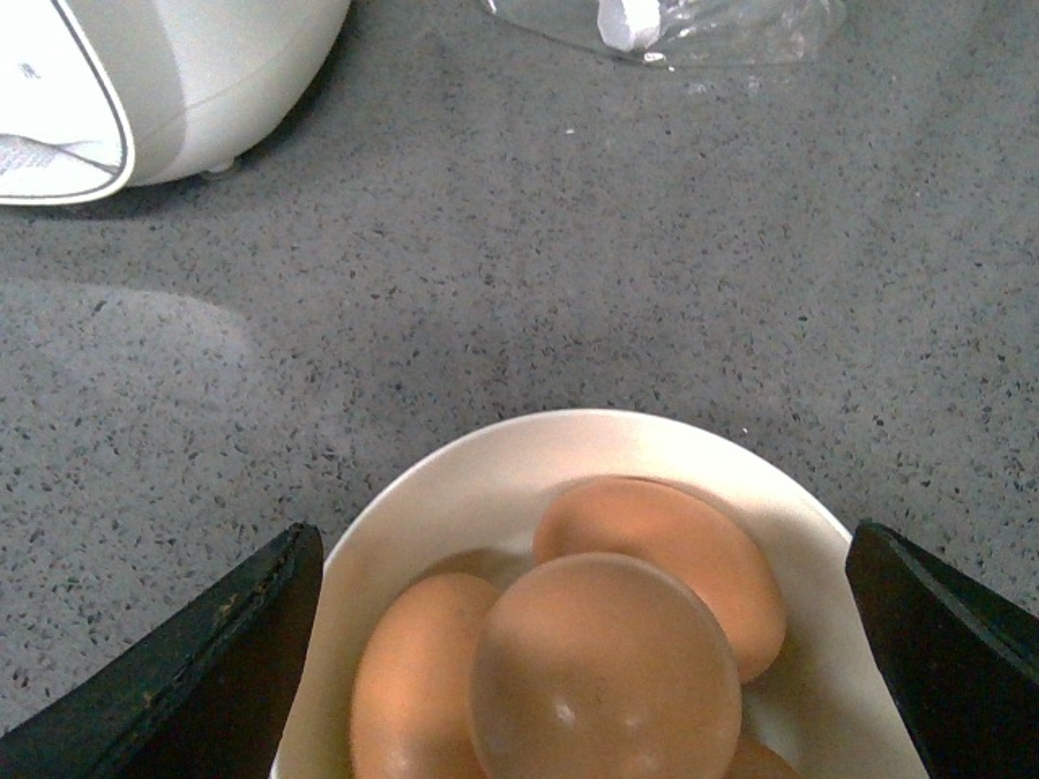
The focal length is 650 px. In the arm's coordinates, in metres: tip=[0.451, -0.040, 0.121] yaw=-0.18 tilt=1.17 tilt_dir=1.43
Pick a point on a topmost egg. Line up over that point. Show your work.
Topmost egg: at (604, 672)
Where the gripper would land: (572, 550)
Error right in the image: about 0.004 m
Error up in the image: about -0.019 m
Image right, in the arm's axes = (cos(yaw), sin(yaw)) = (cos(-0.18), sin(-0.18)) = (0.984, -0.179)
Image up, in the arm's axes = (-sin(yaw), cos(yaw)) = (0.179, 0.984)
Move = error right * image right + error up * image up = 0.004 * (0.984, -0.179) + (-0.019) * (0.179, 0.984) = (0.001, -0.019) m
Goal = tip + move = (0.451, -0.040) + (0.001, -0.019) = (0.452, -0.059) m
Length of the move = sqrt(0.001^2 + (-0.019)^2) = 0.019 m
Already lined up (within 0.02 m)? 0.019 < 0.02, so yes
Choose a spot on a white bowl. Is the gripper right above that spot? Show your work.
White bowl: at (486, 473)
Where the gripper would land: (572, 550)
Error right in the image: about -0.018 m
Error up in the image: about 0.032 m
Image right, in the arm's axes = (cos(yaw), sin(yaw)) = (cos(-0.18), sin(-0.18)) = (0.984, -0.179)
Image up, in the arm's axes = (-sin(yaw), cos(yaw)) = (0.179, 0.984)
Move = error right * image right + error up * image up = -0.018 * (0.984, -0.179) + 0.032 * (0.179, 0.984) = (-0.012, 0.035) m
Goal = tip + move = (0.451, -0.040) + (-0.012, 0.035) = (0.439, -0.005) m
Length of the move = sqrt((-0.012)^2 + 0.035^2) = 0.037 m
Lined up (within 0.02 m)? 0.037 >= 0.02, so no
